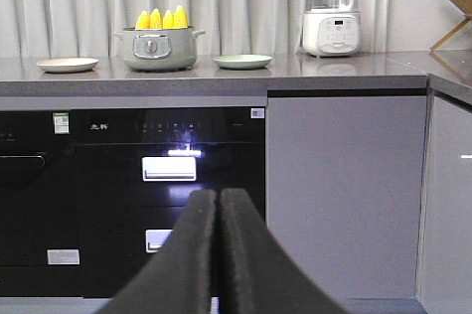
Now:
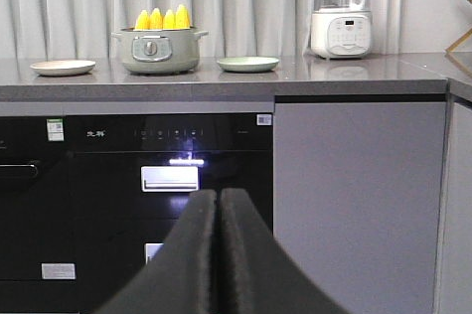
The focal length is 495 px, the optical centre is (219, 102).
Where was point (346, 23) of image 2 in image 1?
[335, 23]
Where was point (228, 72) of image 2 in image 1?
[223, 68]
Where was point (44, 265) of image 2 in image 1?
[50, 251]
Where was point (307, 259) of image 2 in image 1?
[298, 245]
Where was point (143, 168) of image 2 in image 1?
[144, 159]
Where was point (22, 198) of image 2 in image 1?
[29, 187]
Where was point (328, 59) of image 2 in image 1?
[318, 57]
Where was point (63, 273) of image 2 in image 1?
[67, 259]
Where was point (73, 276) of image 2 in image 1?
[77, 262]
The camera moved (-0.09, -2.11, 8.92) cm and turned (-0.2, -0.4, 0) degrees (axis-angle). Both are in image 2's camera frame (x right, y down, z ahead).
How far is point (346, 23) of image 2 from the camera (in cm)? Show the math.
In image 1: (335, 23)
Lens distortion: small
Without the rotation = (335, 23) rotated by (0.2, 0.4, 0) degrees = (339, 21)
Shift in x = 339 − 346 = -7 px, too small to triangulate
Estimated depth ≈ 169.0 cm
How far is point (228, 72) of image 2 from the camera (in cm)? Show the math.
In image 1: (223, 68)
Lens distortion: small
Without the rotation = (223, 68) rotated by (0.2, 0.4, 0) degrees = (226, 66)
Shift in y = 66 − 72 = -6 px, too small to triangulate
Estimated depth ≈ 150.7 cm
